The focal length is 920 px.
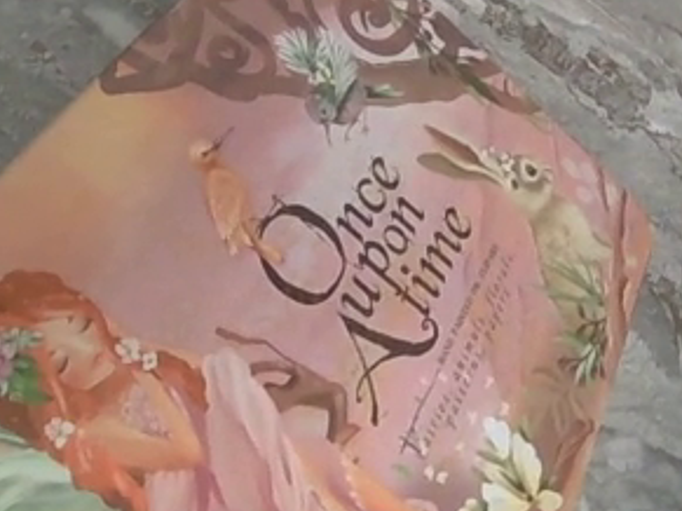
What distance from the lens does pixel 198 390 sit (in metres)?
0.223

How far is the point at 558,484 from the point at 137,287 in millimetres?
135

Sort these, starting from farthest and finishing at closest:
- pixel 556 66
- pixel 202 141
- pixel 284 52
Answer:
pixel 556 66 → pixel 284 52 → pixel 202 141

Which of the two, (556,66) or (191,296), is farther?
(556,66)

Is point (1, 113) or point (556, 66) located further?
point (556, 66)

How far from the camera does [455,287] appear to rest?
0.897 feet

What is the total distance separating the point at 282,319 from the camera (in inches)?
9.46

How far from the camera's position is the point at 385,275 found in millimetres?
262

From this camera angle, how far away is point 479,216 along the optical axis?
287mm

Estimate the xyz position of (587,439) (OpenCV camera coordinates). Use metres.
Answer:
(0.075, 0.055, 0.283)

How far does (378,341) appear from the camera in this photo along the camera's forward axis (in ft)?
0.834

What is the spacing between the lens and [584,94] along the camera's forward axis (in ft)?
1.558

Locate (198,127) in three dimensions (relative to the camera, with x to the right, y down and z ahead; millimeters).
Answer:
(-37, -34, 243)

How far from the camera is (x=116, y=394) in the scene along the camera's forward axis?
0.697ft

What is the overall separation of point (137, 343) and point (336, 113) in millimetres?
92

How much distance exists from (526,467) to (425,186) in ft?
0.282

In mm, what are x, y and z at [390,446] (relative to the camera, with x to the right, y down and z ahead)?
(13, 49, 246)

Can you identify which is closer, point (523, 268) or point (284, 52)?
point (284, 52)

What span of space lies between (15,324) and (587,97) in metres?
0.351

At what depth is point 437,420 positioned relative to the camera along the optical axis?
25.6cm

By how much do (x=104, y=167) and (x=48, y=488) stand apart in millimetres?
74

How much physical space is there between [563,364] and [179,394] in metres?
0.125

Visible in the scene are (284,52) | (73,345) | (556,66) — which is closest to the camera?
(73,345)
